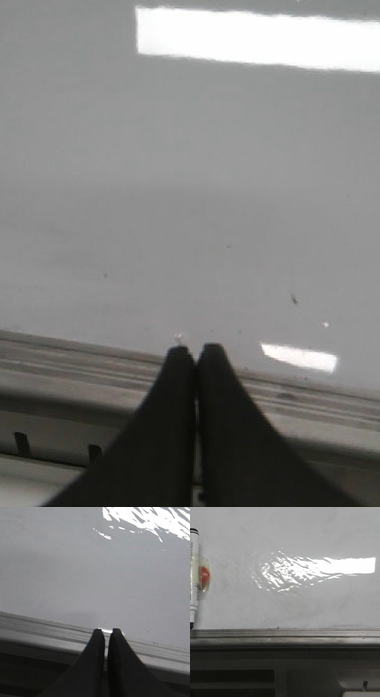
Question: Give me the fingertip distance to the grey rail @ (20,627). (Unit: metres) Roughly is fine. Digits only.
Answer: 0.08

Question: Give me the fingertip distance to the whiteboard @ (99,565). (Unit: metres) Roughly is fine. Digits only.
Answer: 0.08

